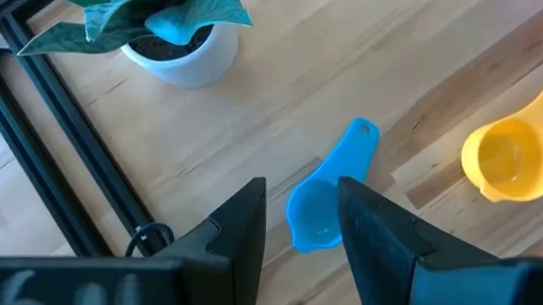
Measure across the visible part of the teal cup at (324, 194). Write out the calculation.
True size ≈ 13.6 cm
Edges: (302, 251), (354, 118)
Size in the image = √((354 − 302)² + (251 − 118)²) = 143 px
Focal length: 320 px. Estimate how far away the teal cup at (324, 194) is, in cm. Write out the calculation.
Distance from the camera = focal length × true size ÷ size in the image = 320 × 13.6 ÷ 143 = 30.4 cm
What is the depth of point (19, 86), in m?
0.342
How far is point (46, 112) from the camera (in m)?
0.338
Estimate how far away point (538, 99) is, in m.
0.279
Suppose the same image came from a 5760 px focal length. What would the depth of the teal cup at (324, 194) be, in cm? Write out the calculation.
Distance from the camera = focal length × true size ÷ size in the image = 5760 × 13.6 ÷ 143 = 547.8 cm
